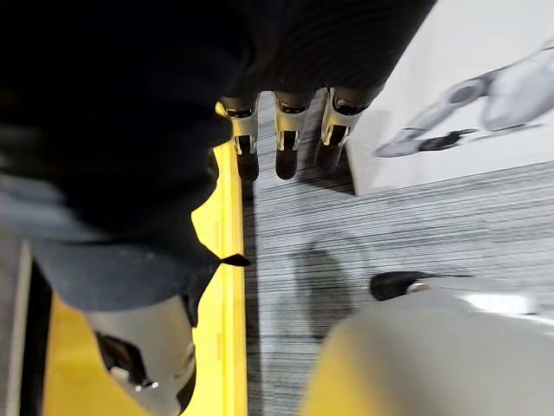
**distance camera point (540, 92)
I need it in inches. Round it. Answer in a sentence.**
The depth of point (540, 92) is 12 inches.

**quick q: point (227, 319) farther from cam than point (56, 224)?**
yep

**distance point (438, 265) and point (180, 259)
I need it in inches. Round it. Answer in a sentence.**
Measured point to point, point (438, 265) and point (180, 259) are 22 inches apart.

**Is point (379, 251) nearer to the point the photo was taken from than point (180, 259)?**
nope

